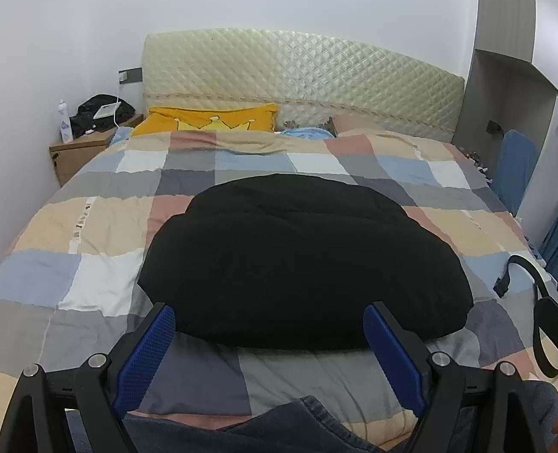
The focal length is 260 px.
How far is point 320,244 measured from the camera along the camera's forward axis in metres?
0.344

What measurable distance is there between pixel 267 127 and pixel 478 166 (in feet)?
4.803

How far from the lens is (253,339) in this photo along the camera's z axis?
1.015 feet

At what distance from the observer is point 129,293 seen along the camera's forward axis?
40.0 cm

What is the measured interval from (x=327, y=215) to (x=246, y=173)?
49.2 cm

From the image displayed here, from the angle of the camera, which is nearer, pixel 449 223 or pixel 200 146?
pixel 449 223

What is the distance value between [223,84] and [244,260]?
111.4cm

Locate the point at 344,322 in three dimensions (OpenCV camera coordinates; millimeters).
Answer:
(85, 123, 318)

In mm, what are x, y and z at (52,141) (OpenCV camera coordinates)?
(-1171, -457, 940)

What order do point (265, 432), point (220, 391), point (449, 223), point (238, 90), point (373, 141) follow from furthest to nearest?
point (238, 90), point (373, 141), point (449, 223), point (220, 391), point (265, 432)

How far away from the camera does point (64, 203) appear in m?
0.595

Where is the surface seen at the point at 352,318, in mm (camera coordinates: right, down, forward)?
(95, 119, 319)

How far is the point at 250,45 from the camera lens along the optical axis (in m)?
1.032

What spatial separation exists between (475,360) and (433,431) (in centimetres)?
48.4

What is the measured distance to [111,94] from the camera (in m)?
1.199

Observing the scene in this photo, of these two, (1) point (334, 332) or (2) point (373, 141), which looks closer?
(1) point (334, 332)

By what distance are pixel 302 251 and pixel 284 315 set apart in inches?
3.29

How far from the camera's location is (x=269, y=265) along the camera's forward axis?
1.067ft

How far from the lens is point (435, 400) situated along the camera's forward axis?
0.173 ft

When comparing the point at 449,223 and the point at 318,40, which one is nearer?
the point at 449,223

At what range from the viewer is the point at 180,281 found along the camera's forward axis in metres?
0.300

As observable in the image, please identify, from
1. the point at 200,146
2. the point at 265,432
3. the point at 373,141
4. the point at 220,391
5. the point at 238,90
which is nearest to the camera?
the point at 265,432

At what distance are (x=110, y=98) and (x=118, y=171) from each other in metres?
0.843
